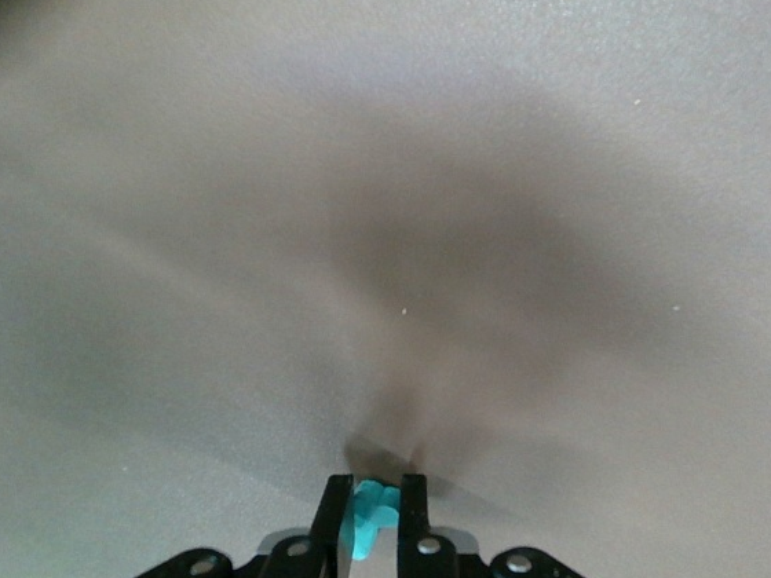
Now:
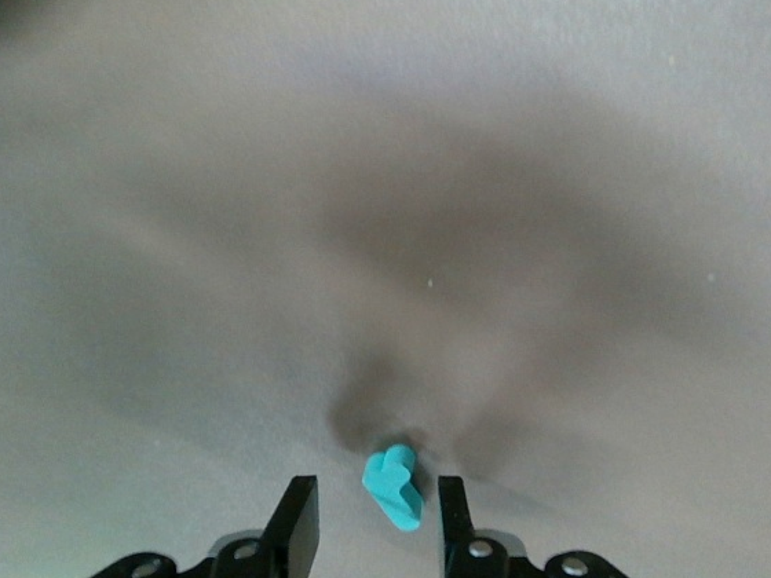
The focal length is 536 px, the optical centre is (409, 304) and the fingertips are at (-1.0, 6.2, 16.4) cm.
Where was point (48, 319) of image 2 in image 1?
[43, 331]
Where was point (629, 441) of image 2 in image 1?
[599, 454]
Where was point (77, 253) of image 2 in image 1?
[73, 265]
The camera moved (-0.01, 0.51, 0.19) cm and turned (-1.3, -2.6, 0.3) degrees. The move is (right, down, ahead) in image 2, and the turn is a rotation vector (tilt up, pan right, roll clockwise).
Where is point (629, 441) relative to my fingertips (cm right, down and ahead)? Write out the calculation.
In image 1: (599, 454)
Lens distortion: small
Without the rotation = (599, 454) rotated by (1.3, 2.6, -0.3) degrees = (626, 442)
Disparity in x = 626 − 629 = -3 px, too small to triangulate
Estimated depth ≈ 14.5 cm
Right of the camera = (x − centre x) × depth / focal length = (629 − 409) × 14.5 / 536 = 6.0 cm
Down from the camera = (y − centre y) × depth / focal length = (441 − 304) × 14.5 / 536 = 3.7 cm
From the fingertips = (right, down, depth) − fingertips = (6.0, 3.7, 14.5) − (-1.0, 6.2, 16.4) = (7.0, -2.5, -1.9) cm
Would closing now pinch that exact spot? no
